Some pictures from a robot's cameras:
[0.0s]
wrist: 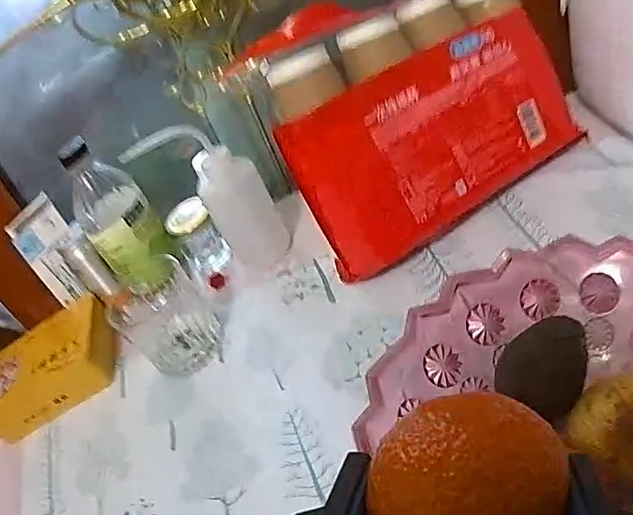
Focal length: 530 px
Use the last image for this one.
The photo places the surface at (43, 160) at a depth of 57 cm.
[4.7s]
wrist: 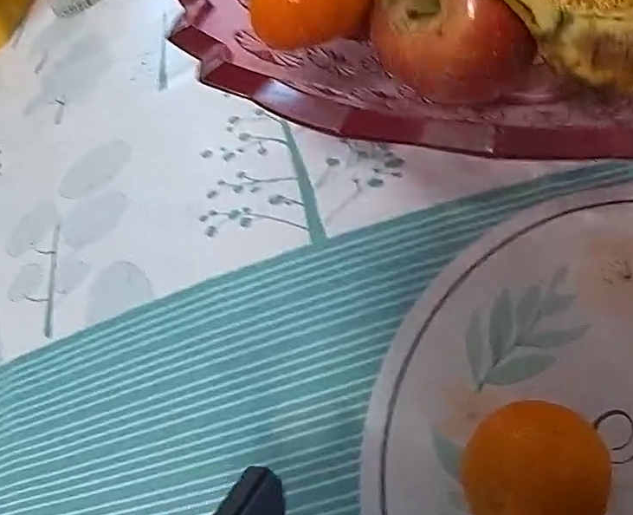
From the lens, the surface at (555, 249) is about 17 cm away.
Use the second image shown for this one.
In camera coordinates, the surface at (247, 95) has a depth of 14 cm.
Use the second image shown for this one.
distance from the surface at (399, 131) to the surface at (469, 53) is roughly 7 cm
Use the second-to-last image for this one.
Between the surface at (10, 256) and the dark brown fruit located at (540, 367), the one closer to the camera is the dark brown fruit located at (540, 367).
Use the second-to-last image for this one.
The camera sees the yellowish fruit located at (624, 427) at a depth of 24 cm.
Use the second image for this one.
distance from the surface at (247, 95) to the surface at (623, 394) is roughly 14 cm
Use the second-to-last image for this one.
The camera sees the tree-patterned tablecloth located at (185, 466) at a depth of 41 cm.
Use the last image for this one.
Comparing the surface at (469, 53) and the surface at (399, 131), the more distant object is the surface at (469, 53).
